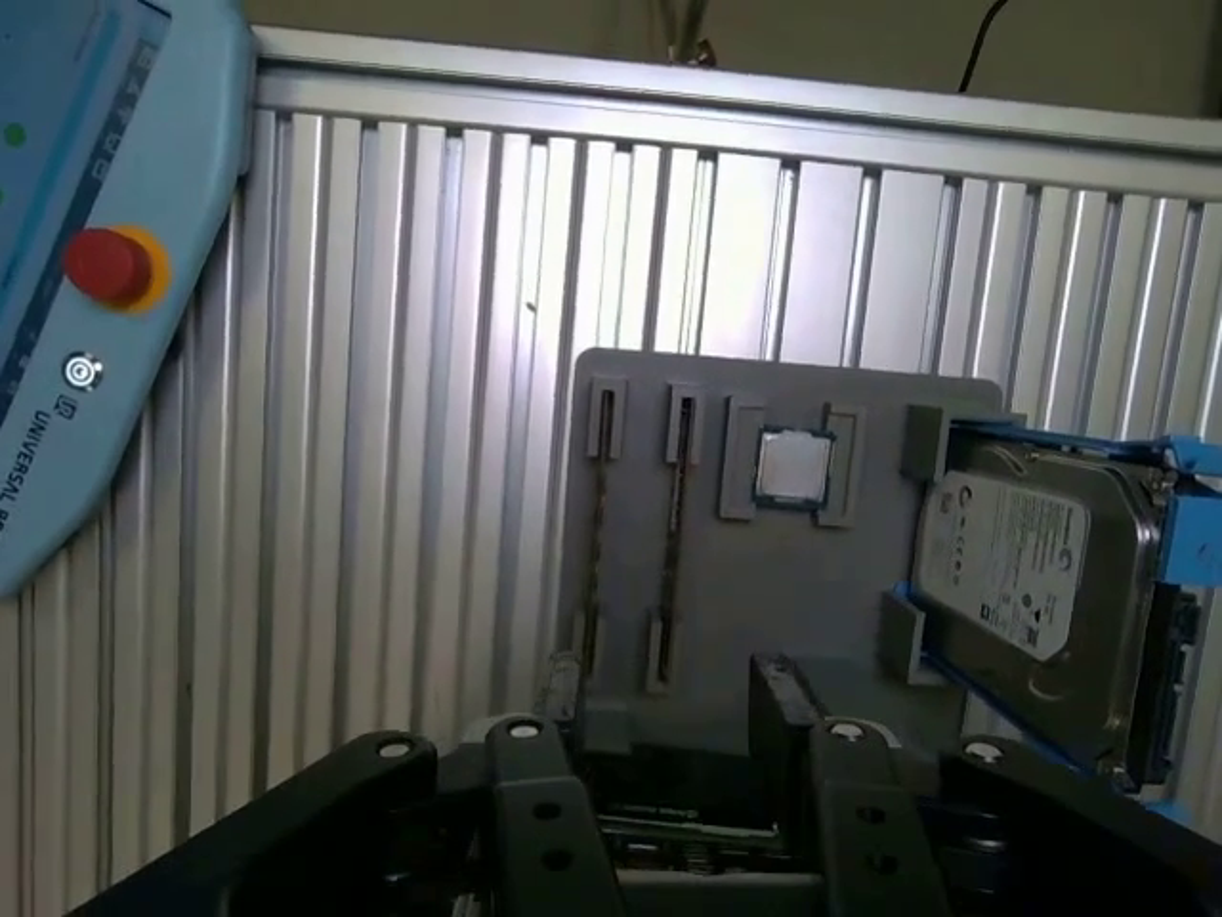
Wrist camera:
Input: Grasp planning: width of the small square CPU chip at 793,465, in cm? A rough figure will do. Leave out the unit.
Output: 3
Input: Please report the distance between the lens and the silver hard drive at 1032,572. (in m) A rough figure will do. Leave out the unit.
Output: 0.27
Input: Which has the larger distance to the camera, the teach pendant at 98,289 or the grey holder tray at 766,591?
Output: grey holder tray
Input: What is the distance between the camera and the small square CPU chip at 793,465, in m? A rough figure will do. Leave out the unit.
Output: 0.35
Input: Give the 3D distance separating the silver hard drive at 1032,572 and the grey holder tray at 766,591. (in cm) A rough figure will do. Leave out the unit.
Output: 13
